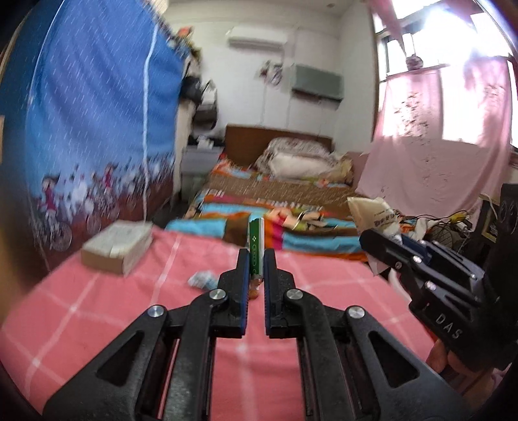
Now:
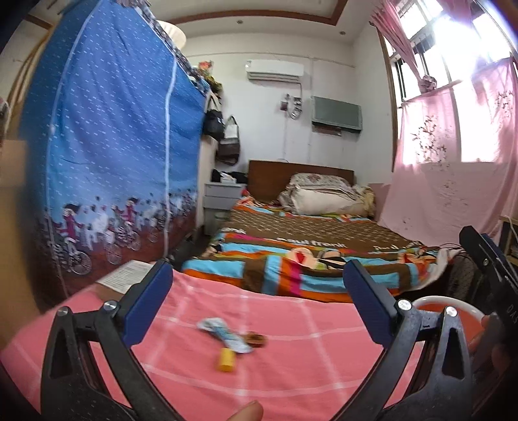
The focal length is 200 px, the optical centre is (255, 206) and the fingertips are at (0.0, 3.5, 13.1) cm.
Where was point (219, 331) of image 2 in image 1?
[211, 286]
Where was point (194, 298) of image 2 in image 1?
[181, 255]
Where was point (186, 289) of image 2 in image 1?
[173, 246]
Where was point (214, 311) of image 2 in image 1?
[202, 267]
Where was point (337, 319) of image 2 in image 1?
[326, 272]
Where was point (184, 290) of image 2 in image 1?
[171, 248]
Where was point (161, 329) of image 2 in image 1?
[151, 289]
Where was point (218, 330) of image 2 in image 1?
[209, 285]
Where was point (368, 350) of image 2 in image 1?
[362, 300]
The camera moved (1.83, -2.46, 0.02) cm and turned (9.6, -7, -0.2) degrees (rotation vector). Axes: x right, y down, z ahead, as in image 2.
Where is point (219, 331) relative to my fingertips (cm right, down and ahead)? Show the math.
In image 1: (211, 286)
Lens distortion: too large to triangulate
Depth ~ 22.0 cm
Right of the camera ~ -4.7 cm
Down from the camera ~ 16.3 cm
From the fingertips = (right, down, depth) - fingertips = (-4.7, 16.3, 22.0) - (0.0, 3.5, 13.1) = (-4.7, 12.8, 8.9) cm
Between the fingers? no
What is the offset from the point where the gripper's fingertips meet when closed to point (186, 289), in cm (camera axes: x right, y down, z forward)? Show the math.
In image 1: (173, 246)
Lens distortion: too large to triangulate
Depth ~ 32.6 cm
Right of the camera ~ -12.5 cm
Down from the camera ~ 15.0 cm
From the fingertips = (right, down, depth) - fingertips = (-12.5, 15.0, 32.6) - (0.0, 3.5, 13.1) = (-12.5, 11.5, 19.5) cm
Between the fingers? no
